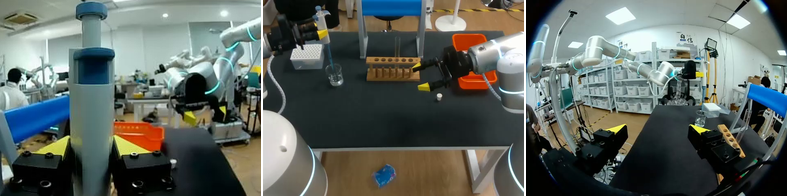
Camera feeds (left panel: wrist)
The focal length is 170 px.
depth of the spot at (152,10)
I need it in meters. Roughly is fine. Return JSON.
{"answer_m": 3.8}
Find the distance between the spot at (153,1) and the camera. I need it in meters. Roughly is fine. Return JSON.
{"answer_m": 3.6}
From this vantage point, how far off is the spot at (123,51)? I need it in meters. Roughly is fine. Return JSON.
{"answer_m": 5.5}
Hey, which is nearer the camera, the pipette at (92,129) or the spot at (118,25)? Return JSON.
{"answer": "pipette at (92,129)"}
How far is the spot at (200,15) from where the picture was taken? I need it in meters. Roughly is fine. Return JSON.
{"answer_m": 4.3}
The spot at (13,52) — depth? I need it in meters. Roughly is fine. Return JSON.
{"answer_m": 4.4}
Is the spot at (139,51) less than 8 meters out from the lens? Return JSON.
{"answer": true}
